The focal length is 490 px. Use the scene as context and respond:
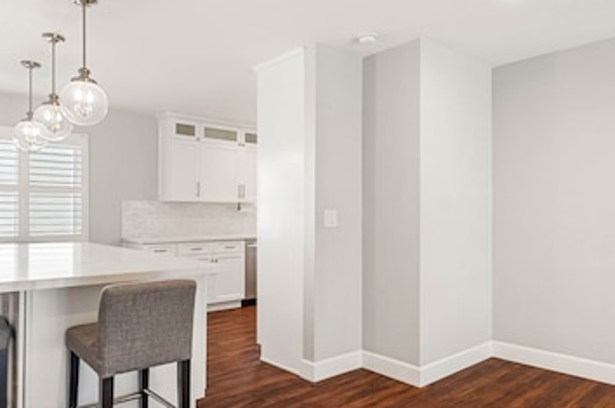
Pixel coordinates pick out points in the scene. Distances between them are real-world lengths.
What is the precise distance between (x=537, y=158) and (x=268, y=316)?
243cm

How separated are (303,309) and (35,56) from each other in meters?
2.85

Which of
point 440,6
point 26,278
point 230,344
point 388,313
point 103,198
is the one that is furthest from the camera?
point 103,198

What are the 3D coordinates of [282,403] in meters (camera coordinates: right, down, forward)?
(-0.16, 1.26, 3.01)

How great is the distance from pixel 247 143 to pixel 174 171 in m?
1.10

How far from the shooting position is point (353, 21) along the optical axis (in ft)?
10.5

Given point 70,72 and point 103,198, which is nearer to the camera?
point 70,72

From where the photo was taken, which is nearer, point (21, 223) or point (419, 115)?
point (419, 115)

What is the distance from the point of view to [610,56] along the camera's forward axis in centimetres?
344

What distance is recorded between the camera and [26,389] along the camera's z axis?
2.19 metres

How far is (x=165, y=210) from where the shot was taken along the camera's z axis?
20.3 feet

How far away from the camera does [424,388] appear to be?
3273mm

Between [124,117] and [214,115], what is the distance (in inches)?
40.5

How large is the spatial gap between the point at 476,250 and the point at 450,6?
1.87 metres

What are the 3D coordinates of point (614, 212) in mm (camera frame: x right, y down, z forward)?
(2118, 70, 3368)

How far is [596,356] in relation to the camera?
339 cm

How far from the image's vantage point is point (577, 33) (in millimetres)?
3370

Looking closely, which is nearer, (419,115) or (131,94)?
(419,115)

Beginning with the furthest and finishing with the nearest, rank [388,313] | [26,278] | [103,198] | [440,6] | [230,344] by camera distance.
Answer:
[103,198] > [230,344] > [388,313] > [440,6] > [26,278]

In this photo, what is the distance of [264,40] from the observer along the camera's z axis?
3.55 m

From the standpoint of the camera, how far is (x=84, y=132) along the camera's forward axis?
5.60 metres

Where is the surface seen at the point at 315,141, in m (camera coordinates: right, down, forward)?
(0.06, -0.43, 3.55)

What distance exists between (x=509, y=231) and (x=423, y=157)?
111 cm
